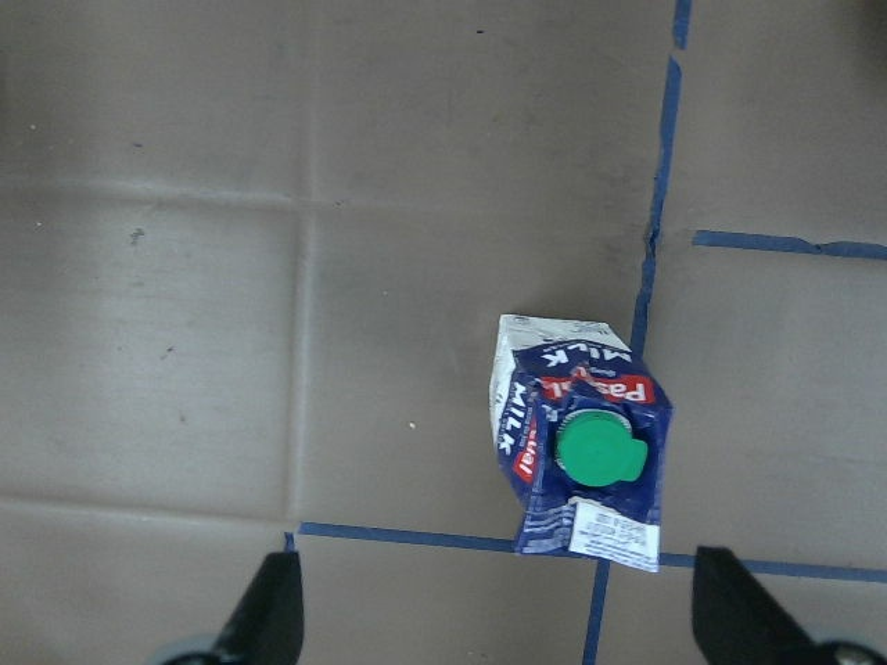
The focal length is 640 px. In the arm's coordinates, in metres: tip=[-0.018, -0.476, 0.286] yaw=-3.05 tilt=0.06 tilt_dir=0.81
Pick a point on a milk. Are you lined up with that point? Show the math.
Milk: at (582, 438)
Where the gripper would land: (482, 359)
Error right in the image ≈ 0.041 m
Error up in the image ≈ -0.002 m
Image right, in the arm's axes = (cos(yaw), sin(yaw)) = (cos(-3.05), sin(-3.05)) = (-0.996, -0.091)
Image up, in the arm's axes = (-sin(yaw), cos(yaw)) = (0.091, -0.996)
Move = error right × image right + error up × image up = 0.041 × (-0.996, -0.091) + (-0.002) × (0.091, -0.996) = (-0.041, -0.002) m
Target = tip + move = (-0.018, -0.476) + (-0.041, -0.002) = (-0.059, -0.478) m
Length of the move = √((-0.041)² + (-0.002)²) = 0.041 m
Lined up (within 0.02 m)? 0.041 ≥ 0.02, so no
